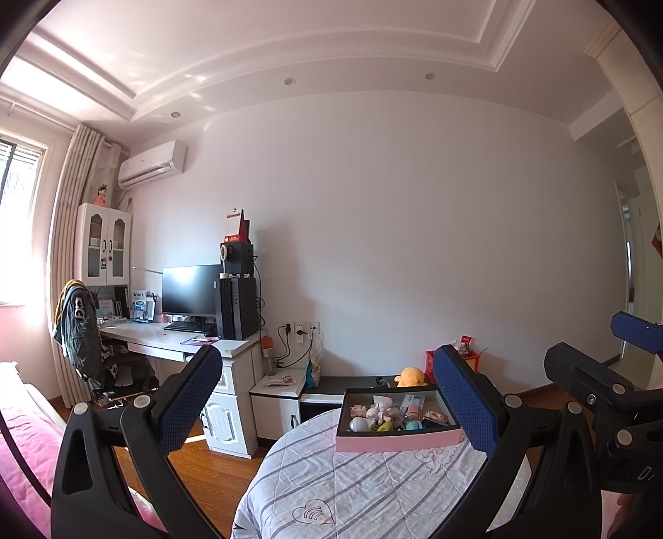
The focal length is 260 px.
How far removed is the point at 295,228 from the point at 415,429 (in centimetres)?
150.0

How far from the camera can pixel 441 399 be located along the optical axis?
598mm

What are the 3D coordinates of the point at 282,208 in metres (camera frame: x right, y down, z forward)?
(-0.304, -0.457, 1.759)

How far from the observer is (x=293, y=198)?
1753 millimetres

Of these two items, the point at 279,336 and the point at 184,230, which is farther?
the point at 184,230

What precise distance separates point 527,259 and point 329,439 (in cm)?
192.9

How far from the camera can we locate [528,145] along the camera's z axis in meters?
1.530

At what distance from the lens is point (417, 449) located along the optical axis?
0.439 meters

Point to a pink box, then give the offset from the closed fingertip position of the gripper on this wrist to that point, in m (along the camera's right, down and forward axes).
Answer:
(398, 444), offset (0.158, 0.337, 0.316)

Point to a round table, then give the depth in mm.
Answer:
(352, 489), 335 mm

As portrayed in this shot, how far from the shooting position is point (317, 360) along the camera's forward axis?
1597 millimetres

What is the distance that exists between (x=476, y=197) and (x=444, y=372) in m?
1.943

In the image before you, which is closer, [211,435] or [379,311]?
[211,435]

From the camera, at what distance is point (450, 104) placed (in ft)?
5.335

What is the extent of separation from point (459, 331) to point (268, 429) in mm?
1419

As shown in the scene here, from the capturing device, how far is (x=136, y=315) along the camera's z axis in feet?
5.936

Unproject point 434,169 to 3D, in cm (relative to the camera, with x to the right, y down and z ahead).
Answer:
(80.2, -75.8, 164.4)

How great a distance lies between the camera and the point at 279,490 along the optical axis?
0.332m

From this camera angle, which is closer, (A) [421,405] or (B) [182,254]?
(A) [421,405]
